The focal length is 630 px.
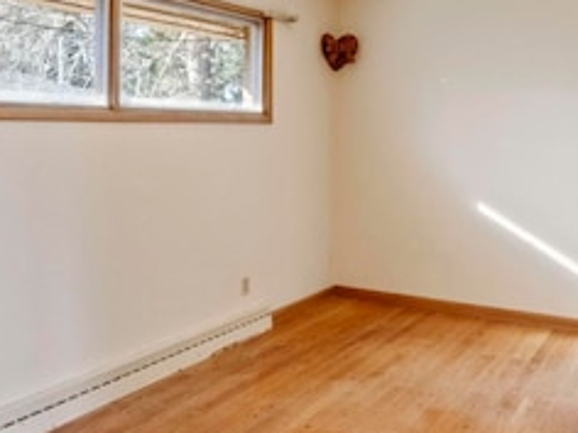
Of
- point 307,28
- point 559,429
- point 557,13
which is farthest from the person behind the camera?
point 307,28

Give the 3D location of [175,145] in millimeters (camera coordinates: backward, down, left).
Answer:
(-3711, -429, 637)

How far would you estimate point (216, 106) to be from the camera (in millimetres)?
4089

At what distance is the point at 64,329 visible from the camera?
3208mm

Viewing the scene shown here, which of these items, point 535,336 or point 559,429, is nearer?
point 559,429

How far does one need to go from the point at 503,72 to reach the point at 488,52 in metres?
0.18

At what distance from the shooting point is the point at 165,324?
12.3 ft

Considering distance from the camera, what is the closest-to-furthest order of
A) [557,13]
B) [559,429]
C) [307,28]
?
[559,429]
[557,13]
[307,28]

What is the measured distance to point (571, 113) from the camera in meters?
4.03

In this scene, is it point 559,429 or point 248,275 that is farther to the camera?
point 248,275

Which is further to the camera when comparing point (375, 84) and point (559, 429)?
point (375, 84)

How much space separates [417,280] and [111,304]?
241 cm

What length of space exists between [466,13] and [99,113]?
2694 millimetres

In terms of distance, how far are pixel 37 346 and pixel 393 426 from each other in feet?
5.50

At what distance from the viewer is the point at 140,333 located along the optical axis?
3.59m

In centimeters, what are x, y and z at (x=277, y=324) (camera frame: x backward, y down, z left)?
(-456, 73, 5)

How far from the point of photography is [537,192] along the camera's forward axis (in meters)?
4.24

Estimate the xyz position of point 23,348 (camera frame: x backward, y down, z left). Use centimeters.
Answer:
(-305, 57, 116)

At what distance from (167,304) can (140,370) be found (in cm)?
40

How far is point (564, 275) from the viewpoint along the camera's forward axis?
4213 mm

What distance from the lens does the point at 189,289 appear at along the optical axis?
390cm

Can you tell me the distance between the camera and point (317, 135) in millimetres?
4958

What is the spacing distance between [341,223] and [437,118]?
1194mm
